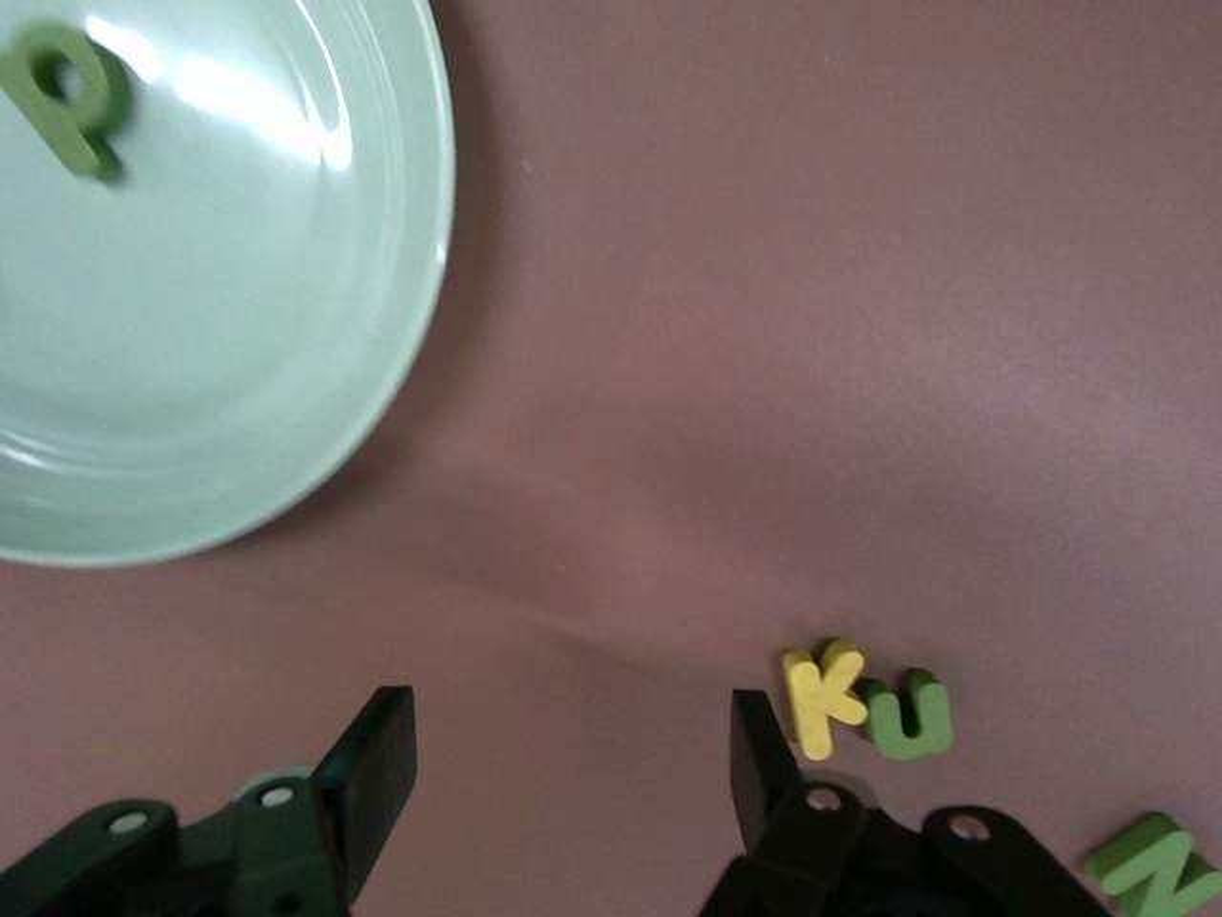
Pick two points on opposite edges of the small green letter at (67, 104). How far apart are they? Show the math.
Actual size ≈ 2.5 cm
Edges: (37, 129), (121, 62)
Size in the image = √((121 − 37)² + (129 − 62)²) = 107 px
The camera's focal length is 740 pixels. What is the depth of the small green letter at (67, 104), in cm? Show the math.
Distance = focal length × actual size / size in the image = 740 × 2.5 / 107 = 17.3 cm
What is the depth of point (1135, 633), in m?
0.23
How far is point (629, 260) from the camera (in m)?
0.20
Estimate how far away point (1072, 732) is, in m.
0.23
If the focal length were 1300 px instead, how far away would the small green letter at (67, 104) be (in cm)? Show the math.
Distance = focal length × actual size / size in the image = 1300 × 2.5 / 107 = 30.4 cm
